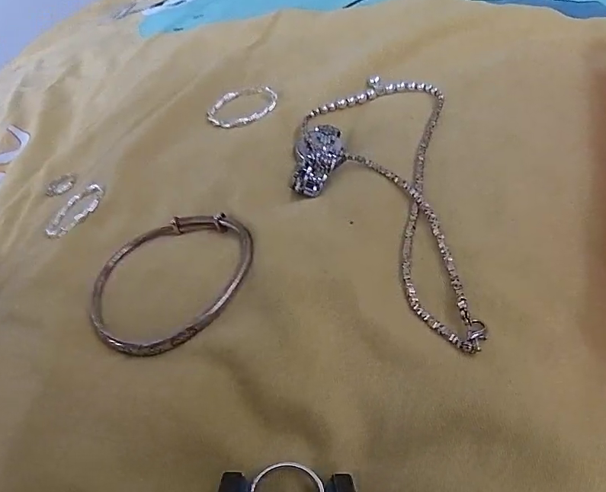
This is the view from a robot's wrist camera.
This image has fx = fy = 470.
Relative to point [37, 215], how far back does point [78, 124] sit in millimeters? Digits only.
78
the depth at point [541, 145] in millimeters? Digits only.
179
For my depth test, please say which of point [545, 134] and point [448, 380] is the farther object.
point [545, 134]
